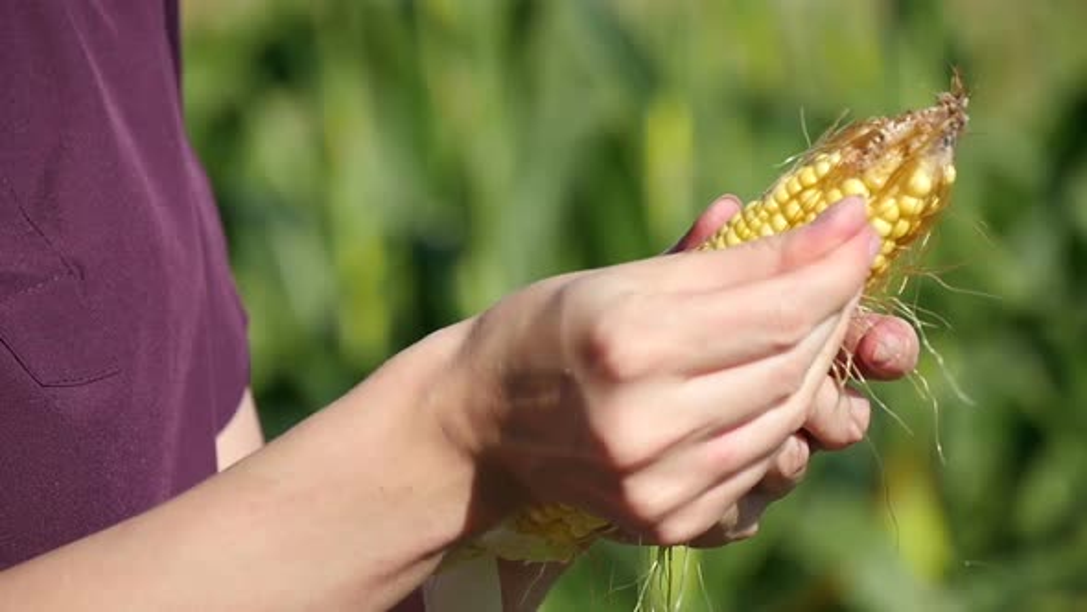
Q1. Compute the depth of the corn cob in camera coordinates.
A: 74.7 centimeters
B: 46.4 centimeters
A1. A

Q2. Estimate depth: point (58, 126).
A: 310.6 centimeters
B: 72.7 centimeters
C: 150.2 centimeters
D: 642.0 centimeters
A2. B

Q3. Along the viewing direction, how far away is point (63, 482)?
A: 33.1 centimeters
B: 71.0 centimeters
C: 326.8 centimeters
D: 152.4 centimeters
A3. B

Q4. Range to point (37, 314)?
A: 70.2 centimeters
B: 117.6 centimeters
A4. A

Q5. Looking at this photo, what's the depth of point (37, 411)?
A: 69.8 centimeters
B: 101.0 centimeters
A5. A

